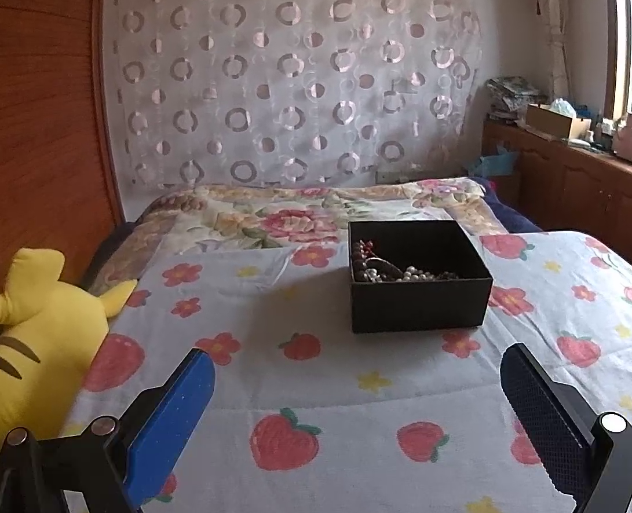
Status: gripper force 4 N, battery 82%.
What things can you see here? I can see a bed with strawberry and floral covers, a black box with beaded jewelry, a yellow plush toy, a patterned curtain and a wooden cabinet with things on top.
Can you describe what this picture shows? It shows a gripper's two jaws in front of a bed with a strawberry-patterned cover, where a black box of beaded jewelry sits, with a yellow plush toy to the left and wooden cabinets at the back right.
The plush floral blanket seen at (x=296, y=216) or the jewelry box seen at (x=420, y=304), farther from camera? The plush floral blanket
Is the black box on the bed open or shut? The black box is open, with its contents showing.
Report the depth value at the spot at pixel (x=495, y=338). 1 foot
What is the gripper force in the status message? 4 N
